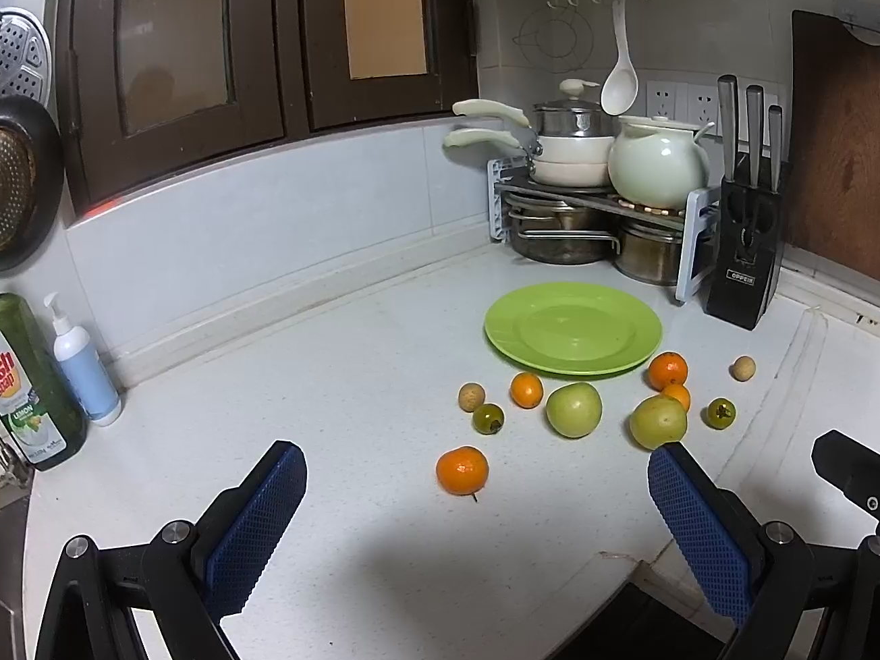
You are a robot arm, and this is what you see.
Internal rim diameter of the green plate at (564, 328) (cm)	19
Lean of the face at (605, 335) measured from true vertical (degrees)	88
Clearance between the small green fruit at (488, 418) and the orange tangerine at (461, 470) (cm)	5
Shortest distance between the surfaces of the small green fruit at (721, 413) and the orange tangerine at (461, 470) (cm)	21
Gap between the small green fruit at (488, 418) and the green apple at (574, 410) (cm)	4
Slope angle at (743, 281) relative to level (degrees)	81
